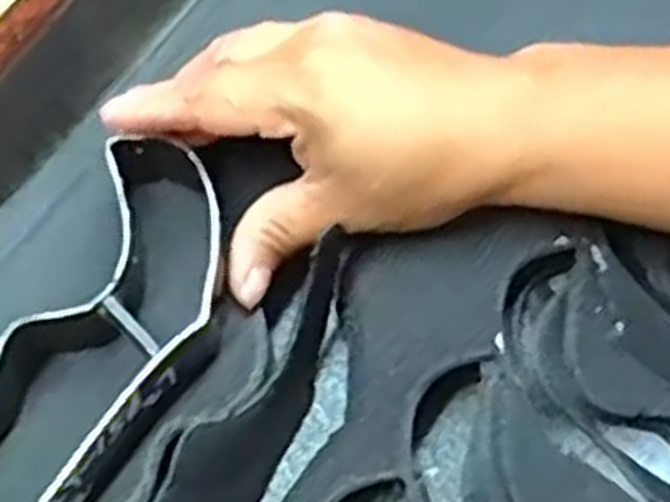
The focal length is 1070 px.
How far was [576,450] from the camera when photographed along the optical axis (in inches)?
15.15

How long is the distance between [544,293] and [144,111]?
16.5cm

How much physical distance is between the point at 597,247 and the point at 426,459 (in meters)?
0.10

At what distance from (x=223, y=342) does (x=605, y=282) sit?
5.51 inches

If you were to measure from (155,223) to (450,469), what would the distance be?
0.15 m

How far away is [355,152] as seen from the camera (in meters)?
0.35

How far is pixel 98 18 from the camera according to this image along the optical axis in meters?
0.50

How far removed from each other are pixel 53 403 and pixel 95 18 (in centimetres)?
19.9

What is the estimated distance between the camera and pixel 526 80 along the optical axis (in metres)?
0.36

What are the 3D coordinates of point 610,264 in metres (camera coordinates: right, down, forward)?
(0.100, 0.005, 0.387)

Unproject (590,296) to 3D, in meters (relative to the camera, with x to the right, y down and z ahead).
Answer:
(0.093, 0.017, 0.385)

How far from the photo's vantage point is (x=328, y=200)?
1.219ft

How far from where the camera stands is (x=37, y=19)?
1.288ft

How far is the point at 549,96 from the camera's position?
35.9cm

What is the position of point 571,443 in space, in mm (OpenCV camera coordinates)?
(87, 71, 386)

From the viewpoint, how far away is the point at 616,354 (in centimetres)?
38.0

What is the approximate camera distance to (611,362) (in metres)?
0.38
